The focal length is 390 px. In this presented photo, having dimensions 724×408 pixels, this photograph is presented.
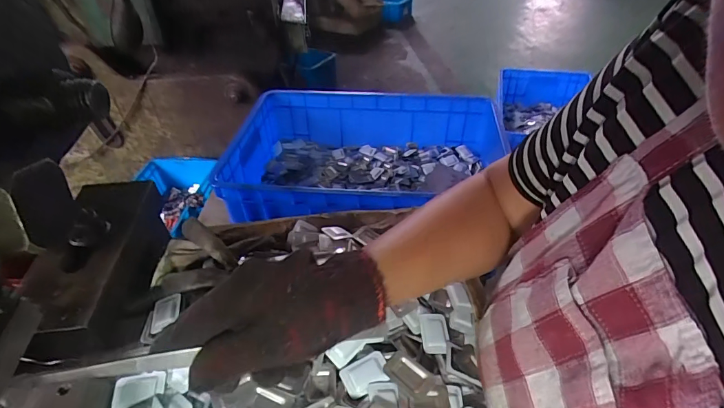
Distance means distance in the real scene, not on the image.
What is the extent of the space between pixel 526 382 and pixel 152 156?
165.0 cm

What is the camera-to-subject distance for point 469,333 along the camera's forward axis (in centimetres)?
38.0

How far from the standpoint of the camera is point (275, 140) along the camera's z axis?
2.971 feet

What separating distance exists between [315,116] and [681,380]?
2.653 ft

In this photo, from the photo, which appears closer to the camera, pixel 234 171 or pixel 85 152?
pixel 234 171

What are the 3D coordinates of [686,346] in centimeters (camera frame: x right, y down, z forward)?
(15.0, 6.6, 18.2)

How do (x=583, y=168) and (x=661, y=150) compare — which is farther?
(x=583, y=168)

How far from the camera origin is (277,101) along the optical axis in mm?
869

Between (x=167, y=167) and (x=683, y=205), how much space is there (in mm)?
1679

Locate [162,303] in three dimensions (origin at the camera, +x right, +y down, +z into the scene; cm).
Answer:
(-19.4, 9.7, 38.4)

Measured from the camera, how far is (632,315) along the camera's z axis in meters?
0.205

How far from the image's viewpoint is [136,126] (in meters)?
1.451

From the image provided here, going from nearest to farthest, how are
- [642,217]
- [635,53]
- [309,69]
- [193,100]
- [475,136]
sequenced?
[642,217]
[635,53]
[475,136]
[193,100]
[309,69]

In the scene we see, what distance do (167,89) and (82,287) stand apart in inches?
46.03

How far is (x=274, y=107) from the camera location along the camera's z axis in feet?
2.860

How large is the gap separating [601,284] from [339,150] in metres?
0.715

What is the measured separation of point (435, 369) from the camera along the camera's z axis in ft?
1.198

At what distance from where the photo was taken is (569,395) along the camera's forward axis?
0.218 meters

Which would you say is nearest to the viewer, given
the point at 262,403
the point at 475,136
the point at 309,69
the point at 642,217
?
the point at 642,217

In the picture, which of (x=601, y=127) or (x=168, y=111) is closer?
(x=601, y=127)

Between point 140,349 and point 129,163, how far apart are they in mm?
1457

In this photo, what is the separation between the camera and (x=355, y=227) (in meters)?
0.485

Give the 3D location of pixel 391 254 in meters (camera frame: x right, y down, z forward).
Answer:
(0.025, 0.042, 0.331)
